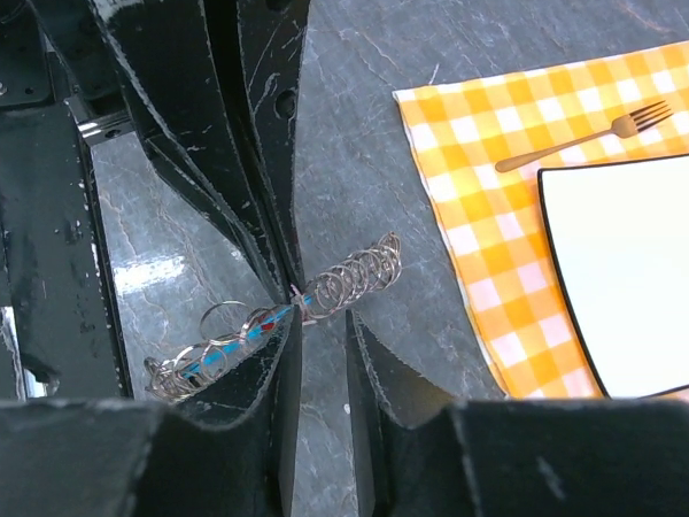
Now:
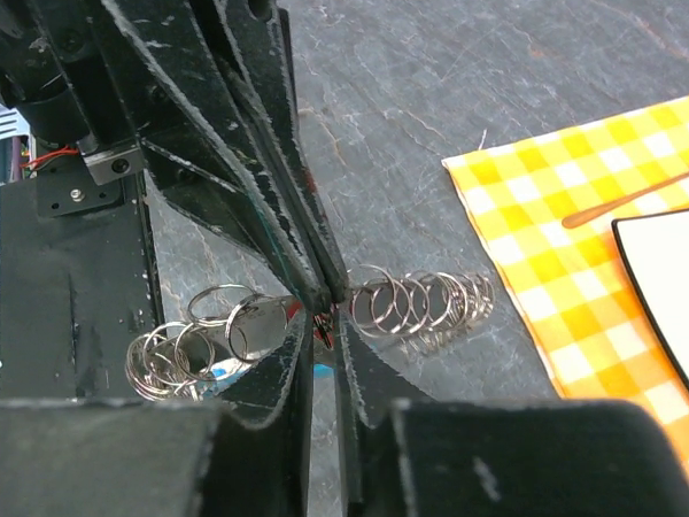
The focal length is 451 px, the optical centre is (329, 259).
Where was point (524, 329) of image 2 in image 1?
[448, 262]
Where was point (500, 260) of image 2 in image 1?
[435, 196]
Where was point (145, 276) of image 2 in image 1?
[81, 185]
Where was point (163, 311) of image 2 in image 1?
[103, 224]
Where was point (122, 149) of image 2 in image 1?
moved
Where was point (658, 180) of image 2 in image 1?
[583, 134]
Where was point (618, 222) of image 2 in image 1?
[543, 171]
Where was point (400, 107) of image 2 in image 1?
[357, 28]
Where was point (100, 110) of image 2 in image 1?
moved
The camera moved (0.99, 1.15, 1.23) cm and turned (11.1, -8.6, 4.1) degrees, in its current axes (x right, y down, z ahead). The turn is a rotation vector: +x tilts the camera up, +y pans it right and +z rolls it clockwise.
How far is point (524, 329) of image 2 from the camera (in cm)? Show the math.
Match in image 1: (448, 262)
Lens distortion: small
Without the rotation = (448, 262) rotated by (-11.1, 8.6, -4.1) degrees = (530, 341)
Shift in y = 341 − 329 = 12 px
Pixels from centre = 341 − 259 = 82 px
Depth = (focal length × move down − pixels from centre × move ahead) / shift = (451 × 1.15 − 82 × 1.23) / 12 = (518.65 − 100.86) / 12 = 417.79 / 12 = 34.8 cm
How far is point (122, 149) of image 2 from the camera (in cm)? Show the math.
Match in image 1: it moved, so can't triangulate
Depth ≈ 15.6 cm
